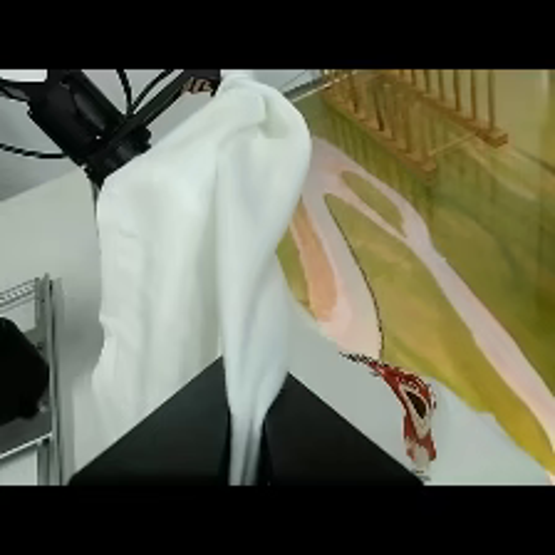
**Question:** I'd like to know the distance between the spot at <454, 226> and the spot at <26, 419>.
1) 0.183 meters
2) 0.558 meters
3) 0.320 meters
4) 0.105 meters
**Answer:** 2

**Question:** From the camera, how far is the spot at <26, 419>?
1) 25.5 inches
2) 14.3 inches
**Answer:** 1

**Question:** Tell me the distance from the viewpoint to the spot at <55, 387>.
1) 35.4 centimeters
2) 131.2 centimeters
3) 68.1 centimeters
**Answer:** 3

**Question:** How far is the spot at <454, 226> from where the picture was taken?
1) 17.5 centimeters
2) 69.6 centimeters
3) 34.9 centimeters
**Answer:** 2

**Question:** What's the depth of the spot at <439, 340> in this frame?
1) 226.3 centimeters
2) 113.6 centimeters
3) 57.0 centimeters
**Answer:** 3

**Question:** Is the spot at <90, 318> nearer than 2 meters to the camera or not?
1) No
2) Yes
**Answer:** 2

